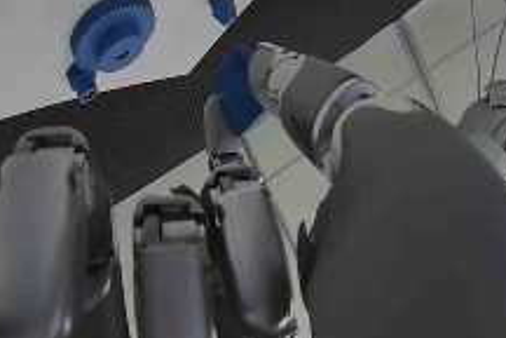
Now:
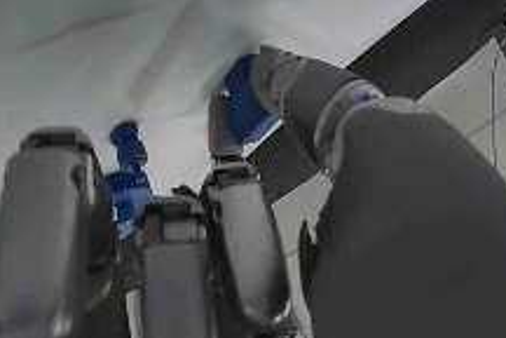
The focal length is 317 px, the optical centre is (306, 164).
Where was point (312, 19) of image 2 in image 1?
out of view
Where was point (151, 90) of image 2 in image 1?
out of view
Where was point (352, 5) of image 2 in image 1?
out of view
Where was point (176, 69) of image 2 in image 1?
out of view
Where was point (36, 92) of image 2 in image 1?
out of view
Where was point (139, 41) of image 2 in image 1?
out of view
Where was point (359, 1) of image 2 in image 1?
out of view
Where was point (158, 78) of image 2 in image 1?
out of view
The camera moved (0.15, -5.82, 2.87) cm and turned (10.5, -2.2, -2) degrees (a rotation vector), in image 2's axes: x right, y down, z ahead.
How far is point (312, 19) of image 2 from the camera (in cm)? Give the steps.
In image 1: out of view, so can't triangulate
Estimated depth ≈ 14.3 cm
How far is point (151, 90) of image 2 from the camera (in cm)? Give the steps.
In image 1: out of view, so can't triangulate
Estimated depth ≈ 11.6 cm
